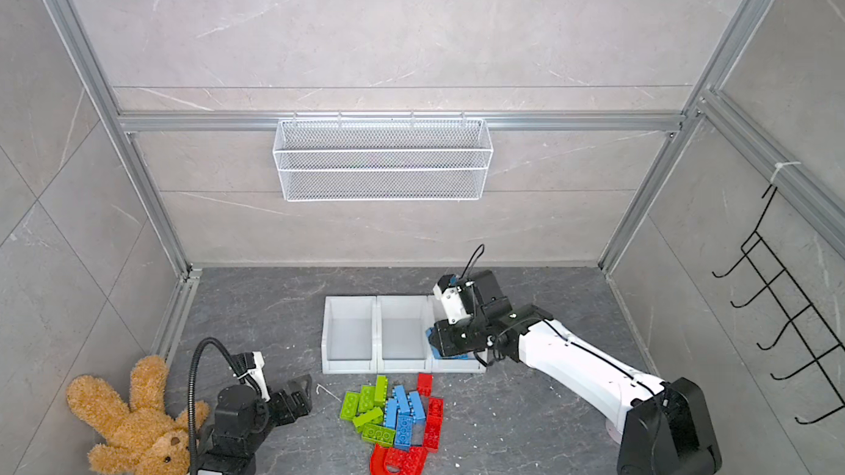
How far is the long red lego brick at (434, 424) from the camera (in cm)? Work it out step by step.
True size ~ 11.7 cm
Edges: (432, 453), (436, 396)
Size in pixels = sqrt((436 - 432)**2 + (453 - 396)**2) = 57 px
Focal length ~ 440 px
Distance = focal length * true size / size in pixels = 440 * 11.7 / 57 = 90.3 cm
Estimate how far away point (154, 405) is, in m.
0.900
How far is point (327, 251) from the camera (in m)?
1.240
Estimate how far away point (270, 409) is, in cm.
76.7
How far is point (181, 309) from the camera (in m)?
1.169
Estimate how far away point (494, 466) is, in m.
0.885
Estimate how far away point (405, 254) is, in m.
1.252
